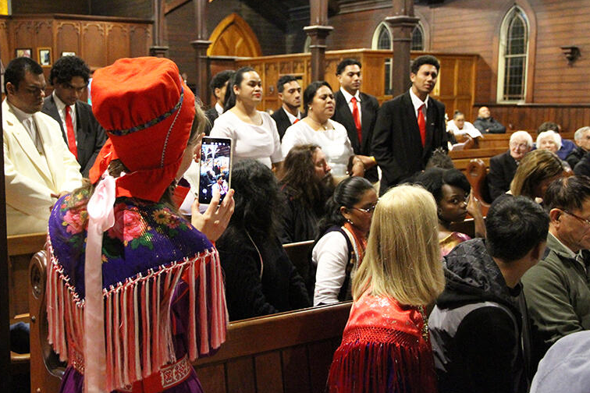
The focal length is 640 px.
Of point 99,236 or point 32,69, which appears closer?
point 99,236

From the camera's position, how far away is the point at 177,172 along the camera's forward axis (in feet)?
4.35

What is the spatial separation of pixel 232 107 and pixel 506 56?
10314 mm

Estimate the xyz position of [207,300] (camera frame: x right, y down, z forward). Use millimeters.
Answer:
(-178, 211, 1288)

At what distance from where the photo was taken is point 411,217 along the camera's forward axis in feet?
6.08

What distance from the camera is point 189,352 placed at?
1.29 m

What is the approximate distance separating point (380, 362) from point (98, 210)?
0.93m

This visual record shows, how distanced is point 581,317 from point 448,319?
2.81 feet

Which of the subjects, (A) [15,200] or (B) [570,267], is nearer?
(B) [570,267]

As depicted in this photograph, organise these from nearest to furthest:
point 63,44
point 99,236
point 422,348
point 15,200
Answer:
point 99,236
point 422,348
point 15,200
point 63,44

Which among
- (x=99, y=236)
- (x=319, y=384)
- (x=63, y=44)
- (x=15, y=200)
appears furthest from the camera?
(x=63, y=44)

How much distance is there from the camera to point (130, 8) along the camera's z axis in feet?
48.5

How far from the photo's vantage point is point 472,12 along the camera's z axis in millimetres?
13227

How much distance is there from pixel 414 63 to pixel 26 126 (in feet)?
8.78

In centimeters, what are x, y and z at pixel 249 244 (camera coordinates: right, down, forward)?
(-17, 17, 232)

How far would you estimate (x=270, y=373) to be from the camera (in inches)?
81.2

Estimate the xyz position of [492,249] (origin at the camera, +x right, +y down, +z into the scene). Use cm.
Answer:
(60, 16, 195)

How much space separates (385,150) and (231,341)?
283 cm

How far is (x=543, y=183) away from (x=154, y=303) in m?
2.77

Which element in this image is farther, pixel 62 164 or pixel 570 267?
pixel 62 164

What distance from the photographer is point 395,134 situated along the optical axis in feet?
14.9

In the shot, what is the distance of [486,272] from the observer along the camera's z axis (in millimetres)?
1883

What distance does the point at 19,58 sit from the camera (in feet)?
10.4
